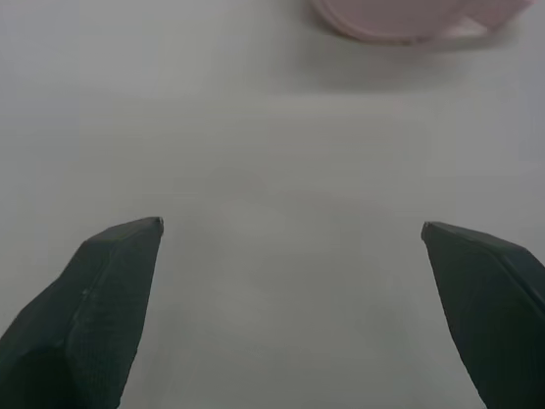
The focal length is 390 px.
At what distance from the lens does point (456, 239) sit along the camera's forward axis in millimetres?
83

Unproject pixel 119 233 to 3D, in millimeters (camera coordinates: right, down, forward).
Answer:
(-32, 6, 79)

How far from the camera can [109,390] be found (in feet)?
0.217

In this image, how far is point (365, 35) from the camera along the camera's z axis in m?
0.172

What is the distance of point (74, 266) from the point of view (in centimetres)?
6.5

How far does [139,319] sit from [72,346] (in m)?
0.028

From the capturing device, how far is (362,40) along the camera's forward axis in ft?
0.584

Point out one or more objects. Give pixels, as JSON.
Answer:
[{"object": "mug", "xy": [406, 3]}]

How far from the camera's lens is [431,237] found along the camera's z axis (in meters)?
0.096

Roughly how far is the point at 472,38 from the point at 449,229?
0.399ft

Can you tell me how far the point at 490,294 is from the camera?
0.230 feet

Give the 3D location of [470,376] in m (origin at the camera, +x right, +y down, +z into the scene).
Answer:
(0.039, 0.034, 0.074)

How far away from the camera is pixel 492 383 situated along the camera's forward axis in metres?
0.068

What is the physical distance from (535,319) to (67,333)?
71 millimetres
